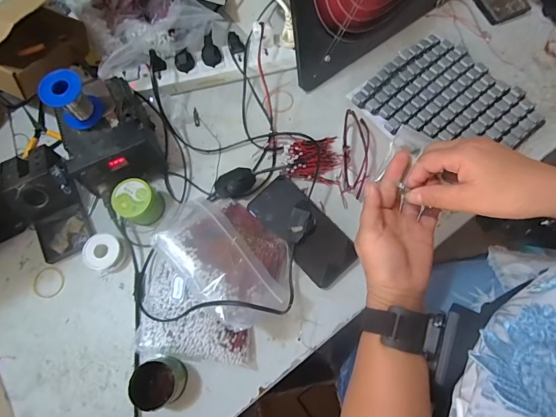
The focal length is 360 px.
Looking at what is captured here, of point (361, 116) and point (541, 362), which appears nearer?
point (541, 362)

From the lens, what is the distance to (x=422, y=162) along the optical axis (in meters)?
0.338

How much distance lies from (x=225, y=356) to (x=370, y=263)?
0.787ft

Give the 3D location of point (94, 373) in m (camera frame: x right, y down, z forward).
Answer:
(-0.247, 0.222, 0.480)

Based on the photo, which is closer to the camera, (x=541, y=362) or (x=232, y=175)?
(x=541, y=362)

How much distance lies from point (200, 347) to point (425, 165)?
1.115 ft

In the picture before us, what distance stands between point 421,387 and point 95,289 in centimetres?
44.2

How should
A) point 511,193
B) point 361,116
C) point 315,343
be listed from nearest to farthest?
point 511,193
point 315,343
point 361,116

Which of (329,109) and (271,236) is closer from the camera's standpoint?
(271,236)

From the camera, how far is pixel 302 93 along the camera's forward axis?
0.603 metres

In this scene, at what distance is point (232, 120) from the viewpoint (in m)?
0.601

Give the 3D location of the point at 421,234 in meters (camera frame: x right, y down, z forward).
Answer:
(0.146, 0.026, 0.364)

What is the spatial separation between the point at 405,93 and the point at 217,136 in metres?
0.314

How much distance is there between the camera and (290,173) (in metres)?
0.553

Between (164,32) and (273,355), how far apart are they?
0.518 meters

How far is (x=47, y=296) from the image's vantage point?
0.516 metres

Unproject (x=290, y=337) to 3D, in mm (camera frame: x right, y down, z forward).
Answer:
(18, 176, 487)

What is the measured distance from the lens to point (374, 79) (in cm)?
59.2

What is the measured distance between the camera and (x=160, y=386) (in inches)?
17.68

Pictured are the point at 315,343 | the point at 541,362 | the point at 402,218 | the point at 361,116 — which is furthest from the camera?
the point at 361,116

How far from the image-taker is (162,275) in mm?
475

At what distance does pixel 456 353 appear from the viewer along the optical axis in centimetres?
31.9

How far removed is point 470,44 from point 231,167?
1.510 ft
